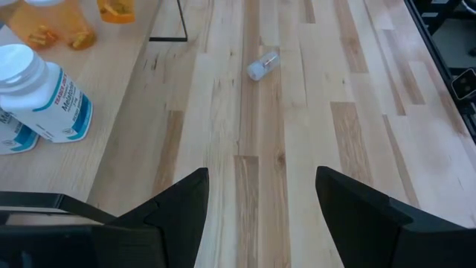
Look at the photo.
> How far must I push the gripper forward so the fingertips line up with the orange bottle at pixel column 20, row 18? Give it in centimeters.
20.2
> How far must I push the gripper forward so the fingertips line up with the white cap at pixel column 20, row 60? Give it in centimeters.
8.8
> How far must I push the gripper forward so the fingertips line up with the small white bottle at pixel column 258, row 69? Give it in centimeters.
37.4
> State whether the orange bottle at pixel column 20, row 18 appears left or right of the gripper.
left
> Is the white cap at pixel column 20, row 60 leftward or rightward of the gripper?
left
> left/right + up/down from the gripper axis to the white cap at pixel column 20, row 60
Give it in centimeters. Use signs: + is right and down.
-17.3, -4.8
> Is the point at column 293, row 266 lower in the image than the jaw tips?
yes
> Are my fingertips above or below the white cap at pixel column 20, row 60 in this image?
below
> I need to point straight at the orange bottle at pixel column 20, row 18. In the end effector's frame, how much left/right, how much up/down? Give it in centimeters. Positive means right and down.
-25.9, -8.9
